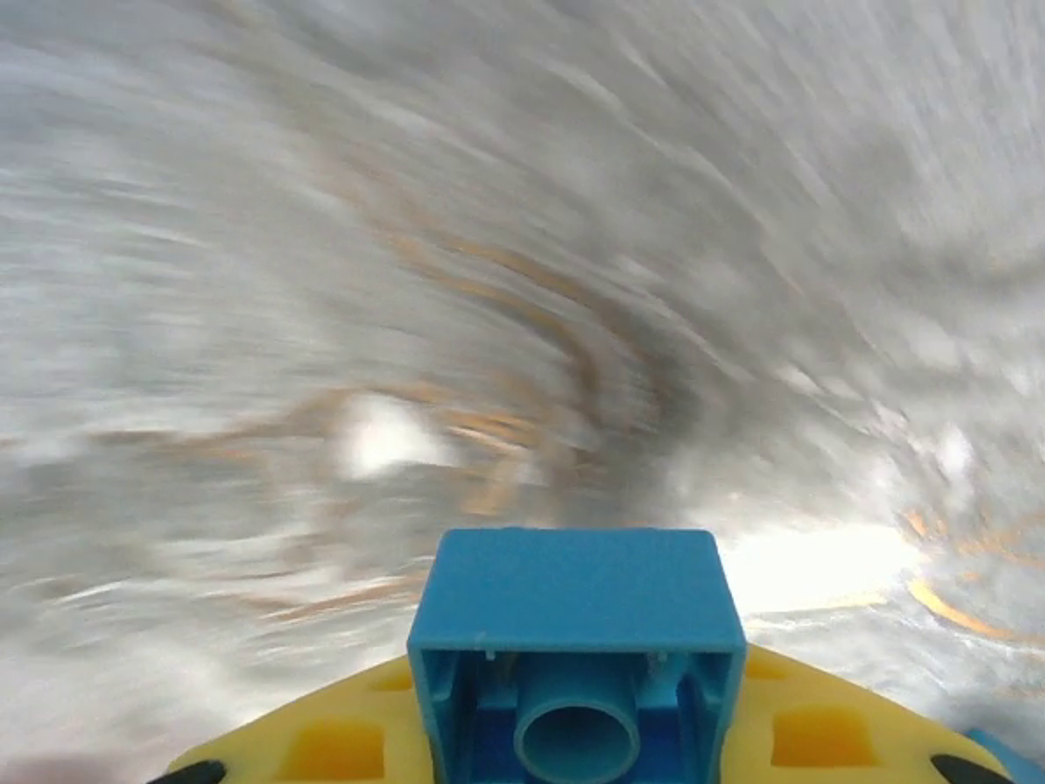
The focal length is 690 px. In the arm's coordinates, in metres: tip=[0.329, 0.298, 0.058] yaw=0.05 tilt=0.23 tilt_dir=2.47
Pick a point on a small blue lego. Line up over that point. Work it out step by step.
Small blue lego: at (570, 598)
Spot straight below the gripper: (573, 682)
Gap right in the picture ≈ 0.003 m
Gap up in the picture ≈ 0.024 m
Picture right, in the arm's axes = (cos(yaw), sin(yaw)) = (cos(0.05), sin(0.05)) = (0.999, 0.050)
Picture up, in the arm's axes = (-sin(yaw), cos(yaw)) = (-0.050, 0.999)
Move = gap right * picture right + gap up * picture up = 0.003 * (0.999, 0.050) + 0.024 * (-0.050, 0.999) = (0.002, 0.024) m
Goal = tip + move = (0.329, 0.298) + (0.002, 0.024) = (0.331, 0.322) m
Distance to move = sqrt(0.002^2 + 0.024^2) = 0.024 m
Lined up before the move (within 0.02 m)? 0.024 >= 0.02, so no
